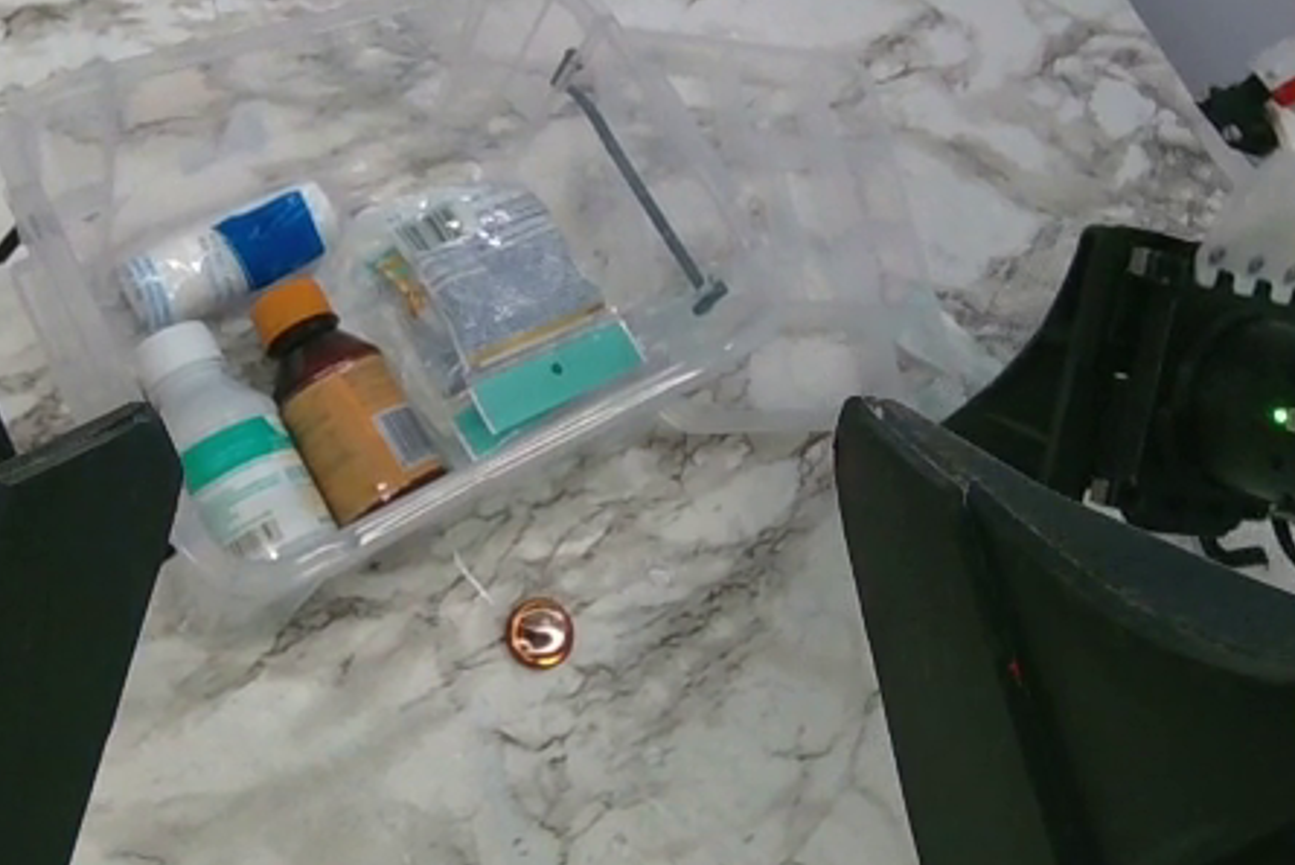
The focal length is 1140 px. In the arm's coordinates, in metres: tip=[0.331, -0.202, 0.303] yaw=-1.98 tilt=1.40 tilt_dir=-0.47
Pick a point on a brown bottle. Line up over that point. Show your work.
Brown bottle: at (362, 441)
Spot straight below the gripper: (249, 736)
Gap right in the image ≈ 0.022 m
Gap up in the image ≈ 0.091 m
Image right, in the arm's axes = (cos(yaw), sin(yaw)) = (cos(-1.98), sin(-1.98)) = (-0.398, -0.917)
Image up, in the arm's axes = (-sin(yaw), cos(yaw)) = (0.917, -0.398)
Move = gap right × image right + gap up × image up = 0.022 × (-0.398, -0.917) + 0.091 × (0.917, -0.398) = (0.075, -0.056) m
Goal = tip + move = (0.331, -0.202) + (0.075, -0.056) = (0.406, -0.258) m
Distance to move = √(0.075² + (-0.056)²) = 0.094 m
Lined up to begin with (within 0.02 m)? 0.094 ≥ 0.02, so no
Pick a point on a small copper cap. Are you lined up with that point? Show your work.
Small copper cap: at (536, 624)
Spot straight below the gripper: (249, 736)
Gap right in the image ≈ 0.101 m
Gap up in the image ≈ 0.044 m
Image right, in the arm's axes = (cos(yaw), sin(yaw)) = (cos(-1.98), sin(-1.98)) = (-0.398, -0.917)
Image up, in the arm's axes = (-sin(yaw), cos(yaw)) = (0.917, -0.398)
Move = gap right × image right + gap up × image up = 0.101 × (-0.398, -0.917) + 0.044 × (0.917, -0.398) = (0.000, -0.110) m
Goal = tip + move = (0.331, -0.202) + (0.000, -0.110) = (0.331, -0.312) m
Distance to move = √(0.000² + (-0.110)²) = 0.110 m
Lined up (within 0.02 m)? 0.110 ≥ 0.02, so no
